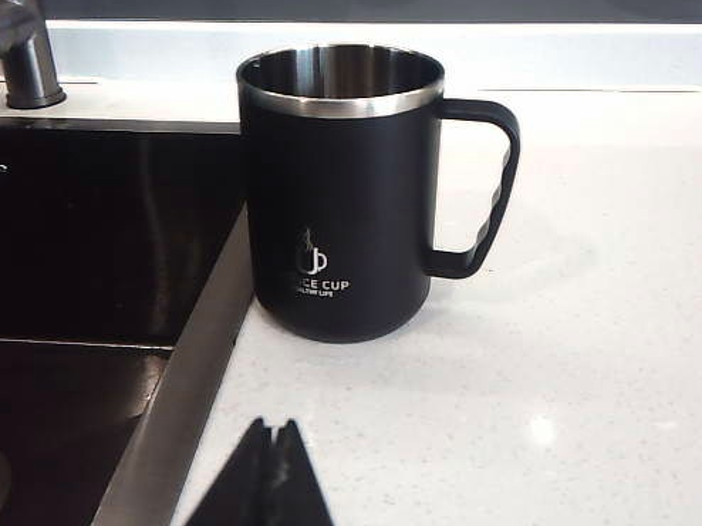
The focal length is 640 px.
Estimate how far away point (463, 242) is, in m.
0.351
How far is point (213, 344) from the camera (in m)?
0.269
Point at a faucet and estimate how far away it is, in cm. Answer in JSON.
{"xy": [3, 27], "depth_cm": 50.3}
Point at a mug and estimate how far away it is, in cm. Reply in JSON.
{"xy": [340, 120], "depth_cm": 22.3}
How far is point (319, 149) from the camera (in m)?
0.229
